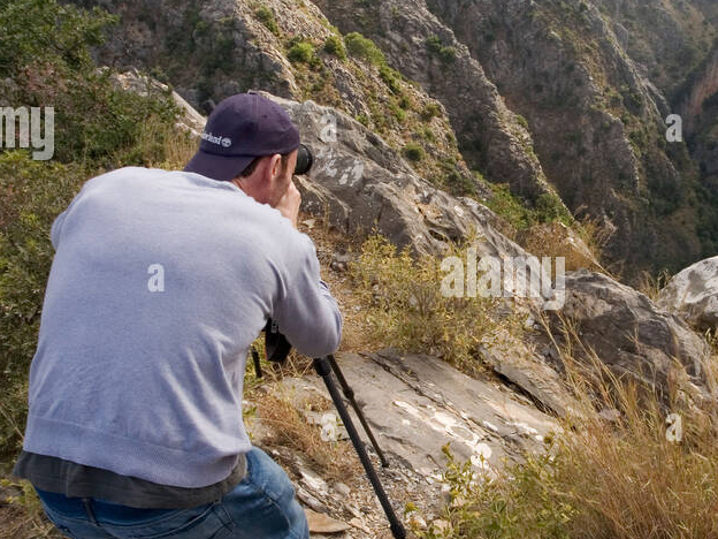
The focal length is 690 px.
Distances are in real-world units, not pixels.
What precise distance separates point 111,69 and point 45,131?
141 cm

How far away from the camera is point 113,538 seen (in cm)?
202

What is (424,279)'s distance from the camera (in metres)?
5.80

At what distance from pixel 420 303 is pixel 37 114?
4.35m

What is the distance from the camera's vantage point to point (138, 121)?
8.10 m

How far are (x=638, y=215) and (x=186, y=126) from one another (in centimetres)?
4708

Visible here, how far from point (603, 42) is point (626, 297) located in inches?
2224

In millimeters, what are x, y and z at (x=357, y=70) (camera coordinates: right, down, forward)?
(228, -8646, 31896)

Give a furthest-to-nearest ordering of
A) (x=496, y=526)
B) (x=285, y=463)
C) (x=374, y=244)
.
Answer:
(x=374, y=244), (x=285, y=463), (x=496, y=526)

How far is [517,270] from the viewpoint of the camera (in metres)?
7.78

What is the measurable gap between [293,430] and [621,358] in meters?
3.17

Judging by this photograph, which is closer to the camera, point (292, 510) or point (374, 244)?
point (292, 510)

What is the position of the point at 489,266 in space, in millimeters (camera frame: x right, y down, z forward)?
(1331, -22, 6783)

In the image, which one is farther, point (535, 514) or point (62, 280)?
point (535, 514)

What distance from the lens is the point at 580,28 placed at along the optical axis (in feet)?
177

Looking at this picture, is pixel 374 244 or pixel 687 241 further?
pixel 687 241

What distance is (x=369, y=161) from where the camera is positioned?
9545mm

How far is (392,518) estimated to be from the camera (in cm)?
242

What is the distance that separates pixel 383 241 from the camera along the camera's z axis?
6891mm

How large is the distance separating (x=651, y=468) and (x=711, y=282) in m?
8.67

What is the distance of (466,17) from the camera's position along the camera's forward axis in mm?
48675

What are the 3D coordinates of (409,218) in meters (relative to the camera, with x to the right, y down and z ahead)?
(0.63, -0.58, 8.15)

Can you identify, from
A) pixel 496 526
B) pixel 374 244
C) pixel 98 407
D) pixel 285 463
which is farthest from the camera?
pixel 374 244
